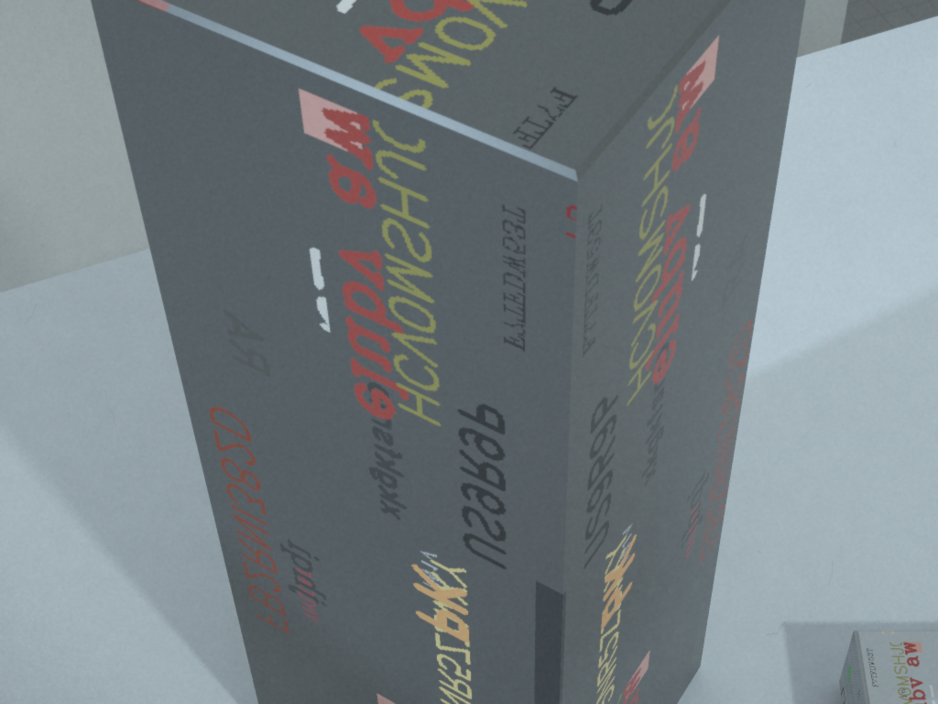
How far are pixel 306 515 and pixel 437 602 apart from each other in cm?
2.8

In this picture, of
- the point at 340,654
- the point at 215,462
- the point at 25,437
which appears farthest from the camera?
the point at 25,437

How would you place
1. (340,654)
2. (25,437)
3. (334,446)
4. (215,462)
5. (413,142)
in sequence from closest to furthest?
(413,142)
(334,446)
(215,462)
(340,654)
(25,437)

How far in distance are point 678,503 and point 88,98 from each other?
575mm

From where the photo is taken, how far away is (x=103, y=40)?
233 mm

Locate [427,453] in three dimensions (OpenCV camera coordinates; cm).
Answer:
(-0.6, 1.6, 25.9)

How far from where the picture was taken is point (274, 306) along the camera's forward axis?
0.255m

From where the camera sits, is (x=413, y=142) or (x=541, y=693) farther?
(x=541, y=693)

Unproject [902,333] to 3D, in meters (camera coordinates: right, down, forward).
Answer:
(0.118, -0.005, 0.460)

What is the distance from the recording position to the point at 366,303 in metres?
0.240

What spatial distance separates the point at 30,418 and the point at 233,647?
3.65 inches

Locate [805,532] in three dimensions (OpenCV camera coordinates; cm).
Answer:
(8.3, 4.5, 41.8)

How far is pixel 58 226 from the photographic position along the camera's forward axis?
0.867 metres

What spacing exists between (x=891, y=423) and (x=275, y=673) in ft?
0.590

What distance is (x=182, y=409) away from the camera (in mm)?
448

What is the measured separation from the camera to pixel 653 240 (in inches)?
9.12

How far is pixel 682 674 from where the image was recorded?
0.379 m

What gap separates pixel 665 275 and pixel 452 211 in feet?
0.138

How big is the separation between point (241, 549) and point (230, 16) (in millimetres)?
133

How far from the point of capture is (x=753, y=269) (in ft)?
0.937

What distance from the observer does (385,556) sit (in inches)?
11.44

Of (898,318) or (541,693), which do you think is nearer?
(541,693)
